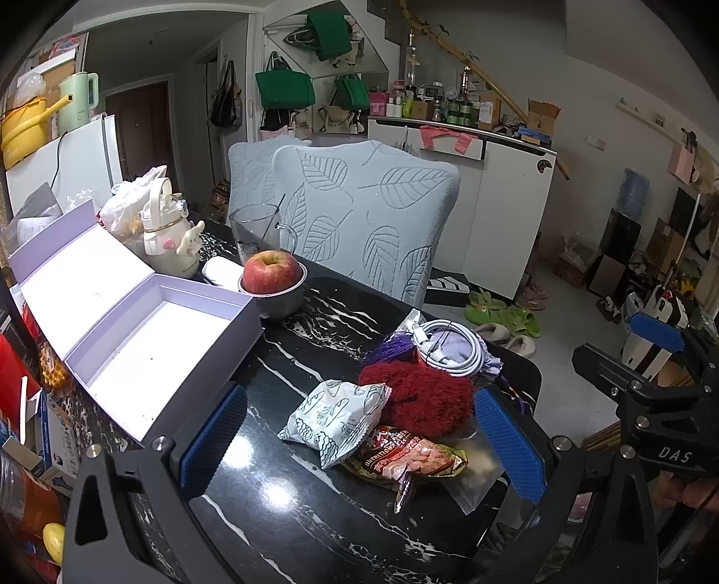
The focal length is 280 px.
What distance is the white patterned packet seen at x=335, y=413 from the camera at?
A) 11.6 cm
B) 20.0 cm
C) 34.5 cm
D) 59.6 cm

B) 20.0 cm

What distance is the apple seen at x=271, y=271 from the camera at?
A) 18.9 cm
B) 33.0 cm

B) 33.0 cm

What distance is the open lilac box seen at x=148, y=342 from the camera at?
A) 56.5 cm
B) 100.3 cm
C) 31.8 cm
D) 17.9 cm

C) 31.8 cm

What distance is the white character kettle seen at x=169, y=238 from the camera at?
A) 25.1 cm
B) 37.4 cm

B) 37.4 cm

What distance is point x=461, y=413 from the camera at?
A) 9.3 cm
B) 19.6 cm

B) 19.6 cm

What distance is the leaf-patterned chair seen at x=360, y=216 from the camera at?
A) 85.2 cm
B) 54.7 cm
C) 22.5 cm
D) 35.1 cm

B) 54.7 cm

